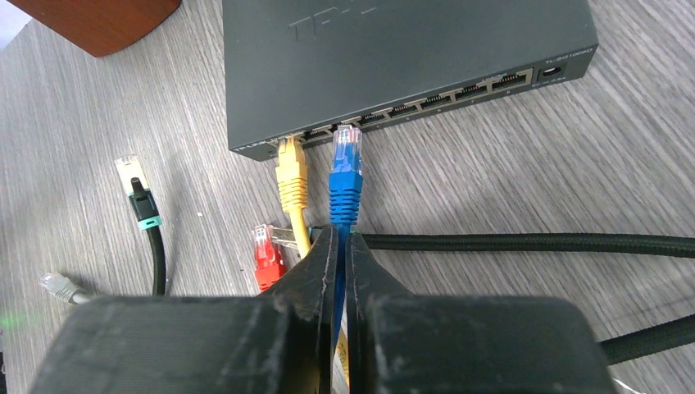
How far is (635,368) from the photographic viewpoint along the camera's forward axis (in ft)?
0.401

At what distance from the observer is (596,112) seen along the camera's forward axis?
0.137 m

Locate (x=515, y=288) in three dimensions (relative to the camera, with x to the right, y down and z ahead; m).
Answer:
(0.066, 0.036, 0.140)

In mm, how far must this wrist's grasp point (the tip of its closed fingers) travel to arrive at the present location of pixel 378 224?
24

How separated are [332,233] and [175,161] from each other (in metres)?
0.142

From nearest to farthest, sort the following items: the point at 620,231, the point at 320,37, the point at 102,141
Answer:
the point at 620,231, the point at 320,37, the point at 102,141

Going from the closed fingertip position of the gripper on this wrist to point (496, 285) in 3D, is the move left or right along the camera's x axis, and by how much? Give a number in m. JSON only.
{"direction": "right", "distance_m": 0.062}

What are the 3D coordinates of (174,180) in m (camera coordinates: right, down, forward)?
(-0.111, -0.011, 0.223)

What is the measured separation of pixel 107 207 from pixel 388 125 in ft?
0.681

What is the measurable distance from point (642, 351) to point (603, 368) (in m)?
0.107

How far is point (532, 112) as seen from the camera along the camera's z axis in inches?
5.77

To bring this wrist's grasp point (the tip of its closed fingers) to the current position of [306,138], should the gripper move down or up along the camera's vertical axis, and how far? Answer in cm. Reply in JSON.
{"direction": "up", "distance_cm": 4.6}

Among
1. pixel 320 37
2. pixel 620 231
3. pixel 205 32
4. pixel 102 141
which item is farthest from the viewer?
pixel 102 141

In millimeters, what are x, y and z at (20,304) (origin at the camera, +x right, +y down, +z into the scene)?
(-254, 82, 271)

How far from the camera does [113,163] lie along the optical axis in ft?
0.822

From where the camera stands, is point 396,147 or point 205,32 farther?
point 205,32

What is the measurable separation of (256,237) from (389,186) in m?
0.073

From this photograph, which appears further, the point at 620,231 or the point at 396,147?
the point at 396,147

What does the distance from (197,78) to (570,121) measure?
8.31 inches

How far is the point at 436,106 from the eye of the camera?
5.98 inches

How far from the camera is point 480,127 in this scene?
0.505 feet

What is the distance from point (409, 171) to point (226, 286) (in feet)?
0.388

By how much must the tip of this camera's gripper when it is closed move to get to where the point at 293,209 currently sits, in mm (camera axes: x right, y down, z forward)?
(-23, -11, 16)

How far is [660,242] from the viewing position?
4.45 inches

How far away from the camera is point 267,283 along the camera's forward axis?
0.571 ft

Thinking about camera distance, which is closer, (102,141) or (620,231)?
(620,231)

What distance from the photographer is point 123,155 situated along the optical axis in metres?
0.247
